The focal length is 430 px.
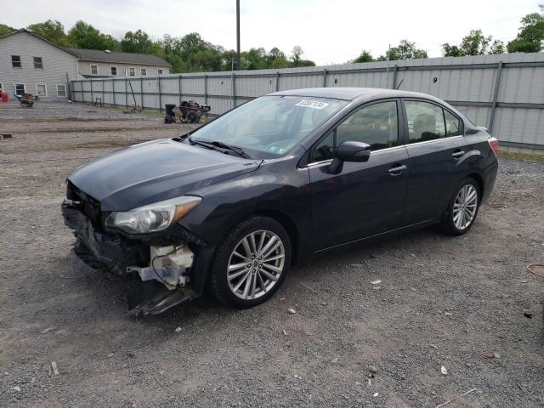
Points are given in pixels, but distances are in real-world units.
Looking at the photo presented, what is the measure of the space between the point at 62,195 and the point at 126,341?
445 centimetres

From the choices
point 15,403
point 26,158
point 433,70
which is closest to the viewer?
point 15,403

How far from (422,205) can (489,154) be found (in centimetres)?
144

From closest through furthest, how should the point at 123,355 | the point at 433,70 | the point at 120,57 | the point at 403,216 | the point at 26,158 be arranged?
the point at 123,355
the point at 403,216
the point at 26,158
the point at 433,70
the point at 120,57

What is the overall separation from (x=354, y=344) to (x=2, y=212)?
5.06 metres

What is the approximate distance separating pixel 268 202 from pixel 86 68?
63983 mm

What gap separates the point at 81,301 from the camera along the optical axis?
11.3 feet

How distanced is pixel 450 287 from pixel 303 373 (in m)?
1.90

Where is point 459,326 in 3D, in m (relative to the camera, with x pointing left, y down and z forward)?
(-1.42, 0.93, 3.26)

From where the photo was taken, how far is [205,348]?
9.51ft

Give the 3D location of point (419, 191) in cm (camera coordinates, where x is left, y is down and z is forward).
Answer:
(-151, -13, 440)

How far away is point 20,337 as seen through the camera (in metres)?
2.96

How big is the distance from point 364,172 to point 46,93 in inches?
2113

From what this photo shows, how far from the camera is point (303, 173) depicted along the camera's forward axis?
351 centimetres

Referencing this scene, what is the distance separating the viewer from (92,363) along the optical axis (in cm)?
272

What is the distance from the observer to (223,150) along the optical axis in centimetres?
379

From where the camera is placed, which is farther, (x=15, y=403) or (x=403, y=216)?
(x=403, y=216)

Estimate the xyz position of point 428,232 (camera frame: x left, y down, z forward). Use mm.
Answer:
(-1941, 352, 5332)

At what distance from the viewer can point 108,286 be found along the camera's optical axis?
3699 millimetres

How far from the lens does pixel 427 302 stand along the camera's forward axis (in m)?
3.63

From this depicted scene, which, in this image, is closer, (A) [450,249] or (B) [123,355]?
(B) [123,355]

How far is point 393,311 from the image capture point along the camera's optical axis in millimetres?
3469

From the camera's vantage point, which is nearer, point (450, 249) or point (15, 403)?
point (15, 403)
